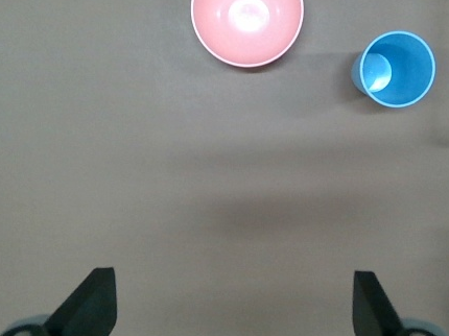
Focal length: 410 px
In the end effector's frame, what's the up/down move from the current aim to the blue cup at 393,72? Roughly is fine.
In the eye-in-hand camera, the up/down gap between the gripper's aim and the blue cup at 393,72 is 10 cm up.
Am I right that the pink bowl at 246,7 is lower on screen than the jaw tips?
No.
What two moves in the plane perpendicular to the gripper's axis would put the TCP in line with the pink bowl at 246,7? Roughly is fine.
To line the gripper up with the pink bowl at 246,7 in its own frame, it should move 1 cm left and 18 cm up.
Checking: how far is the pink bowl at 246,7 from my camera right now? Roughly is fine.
From where the picture was taken, the pink bowl at 246,7 is about 52 cm away.
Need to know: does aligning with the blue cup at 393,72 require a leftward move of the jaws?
No.
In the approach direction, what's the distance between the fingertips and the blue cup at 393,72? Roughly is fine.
The gripper's remaining advance to be level with the blue cup at 393,72 is 39 cm.
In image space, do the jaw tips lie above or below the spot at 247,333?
The jaw tips appear above the spot at 247,333 in the photo.
